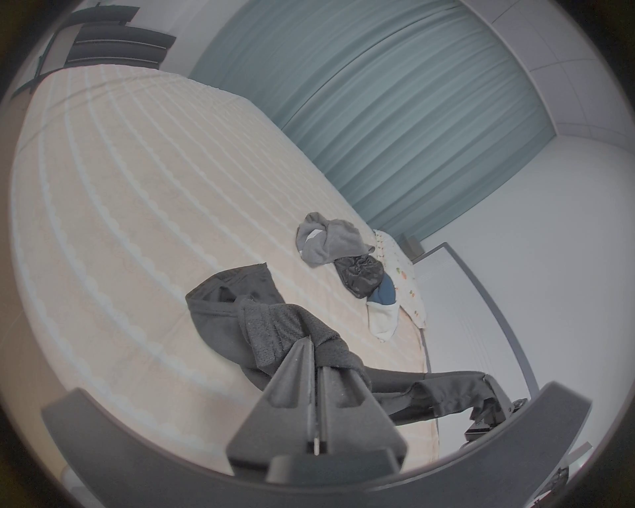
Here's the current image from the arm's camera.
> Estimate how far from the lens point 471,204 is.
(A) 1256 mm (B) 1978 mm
(A)
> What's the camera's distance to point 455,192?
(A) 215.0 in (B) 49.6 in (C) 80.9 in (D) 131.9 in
(B)
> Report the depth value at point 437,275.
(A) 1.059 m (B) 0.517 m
(A)
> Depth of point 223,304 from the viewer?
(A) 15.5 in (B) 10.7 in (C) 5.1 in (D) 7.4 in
(D)
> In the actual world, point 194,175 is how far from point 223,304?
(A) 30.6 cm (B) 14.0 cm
(A)
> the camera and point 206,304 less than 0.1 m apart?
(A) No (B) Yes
(A)
